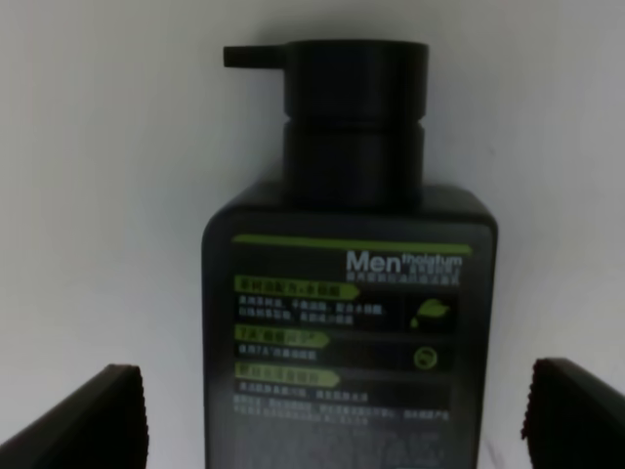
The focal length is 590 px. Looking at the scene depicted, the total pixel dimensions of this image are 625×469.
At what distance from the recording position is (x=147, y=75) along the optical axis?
154 mm

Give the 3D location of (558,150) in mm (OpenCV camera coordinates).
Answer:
(60, -22, 149)

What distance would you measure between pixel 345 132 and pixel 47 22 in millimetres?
86

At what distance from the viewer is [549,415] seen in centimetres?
11.1

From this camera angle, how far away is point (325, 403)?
0.13 meters

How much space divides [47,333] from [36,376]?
1.5 centimetres

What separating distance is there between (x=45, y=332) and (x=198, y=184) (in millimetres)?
66

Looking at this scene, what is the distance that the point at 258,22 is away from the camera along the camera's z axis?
14.8 cm

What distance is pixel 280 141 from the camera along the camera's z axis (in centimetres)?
15.5

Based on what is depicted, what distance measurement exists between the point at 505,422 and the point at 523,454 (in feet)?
0.04

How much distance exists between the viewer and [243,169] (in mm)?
158

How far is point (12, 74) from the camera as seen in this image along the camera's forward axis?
157mm

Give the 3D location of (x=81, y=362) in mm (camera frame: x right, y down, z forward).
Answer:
(-70, 37, 177)

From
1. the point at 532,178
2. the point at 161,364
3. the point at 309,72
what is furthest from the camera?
the point at 161,364

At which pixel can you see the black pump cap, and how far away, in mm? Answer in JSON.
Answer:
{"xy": [354, 118], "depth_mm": 125}

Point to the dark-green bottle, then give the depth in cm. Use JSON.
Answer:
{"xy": [346, 322], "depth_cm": 12.7}

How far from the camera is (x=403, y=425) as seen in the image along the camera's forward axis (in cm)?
13.2

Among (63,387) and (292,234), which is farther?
(63,387)

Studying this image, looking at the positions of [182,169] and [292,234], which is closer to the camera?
[292,234]
